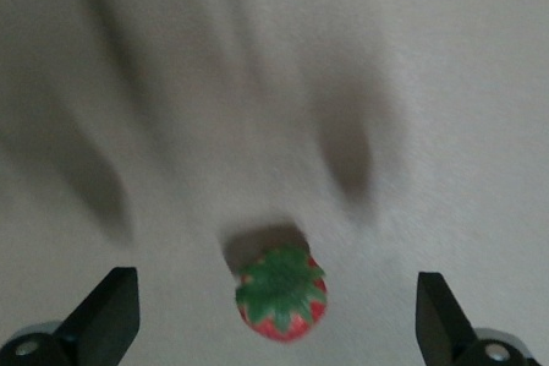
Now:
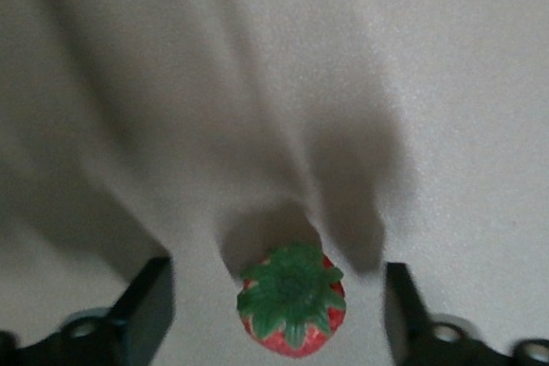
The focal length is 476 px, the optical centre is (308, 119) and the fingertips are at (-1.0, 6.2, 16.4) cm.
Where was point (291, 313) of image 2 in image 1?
[280, 304]
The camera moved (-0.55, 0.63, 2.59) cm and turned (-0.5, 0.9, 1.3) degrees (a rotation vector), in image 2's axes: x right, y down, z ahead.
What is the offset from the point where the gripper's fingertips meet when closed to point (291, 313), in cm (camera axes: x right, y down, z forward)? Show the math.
In image 1: (280, 304)
Lens distortion: small
Corrected for the turn = (280, 304) rotated by (0.5, -0.9, -1.3) degrees = (277, 300)
Disparity in x = 277 - 291 = -14 px
Pixels from centre = 277 - 308 = -31 px
Depth = (focal length * move right - pixels from centre * move ahead) / disparity = (476 * (-0.55) - (-31) * 2.59) / (-14) = (-261.8 - (-80.29)) / (-14) = -181.51 / (-14) = 13.0 cm
Right of the camera = (x - centre x) * depth / focal length = (291 - 308) * 13.0 / 476 = -0.5 cm
Down from the camera = (y - centre y) * depth / focal length = (313 - 119) * 13.0 / 476 = 5.3 cm
Offset = (right, down, depth) - fingertips = (-0.5, 5.3, 13.0) - (-1.0, 6.2, 16.4) = (0.5, -0.9, -3.4) cm
Would closing now pinch that exact spot? maybe
